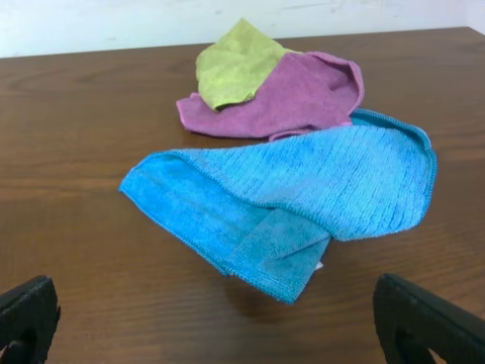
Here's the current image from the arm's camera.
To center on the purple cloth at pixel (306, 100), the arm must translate right.
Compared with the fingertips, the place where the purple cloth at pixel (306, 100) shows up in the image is higher.
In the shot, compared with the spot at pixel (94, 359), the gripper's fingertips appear higher.
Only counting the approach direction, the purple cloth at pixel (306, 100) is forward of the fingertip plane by 10.6 inches.
